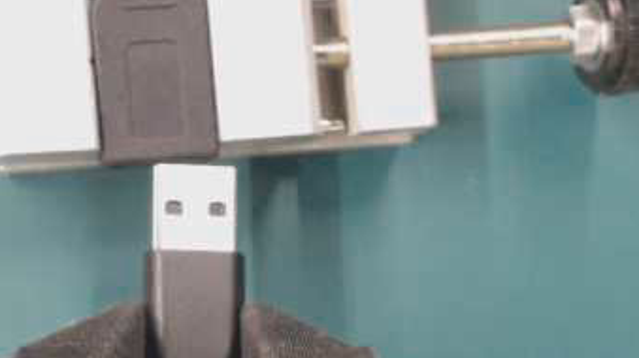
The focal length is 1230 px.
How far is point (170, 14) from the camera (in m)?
0.179
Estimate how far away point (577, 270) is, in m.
0.209
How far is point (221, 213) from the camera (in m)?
0.169
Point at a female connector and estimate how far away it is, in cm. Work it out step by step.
Pixel: (159, 70)
Edge pixels: (93, 58), (210, 48)
Apparent size = sqrt((210 - 93)^2 + (58 - 48)^2) = 117 px
Physical size: about 1.7 cm
Distance = focal length * physical size / apparent size = 1230 * 1.7 / 117 = 17.9 cm
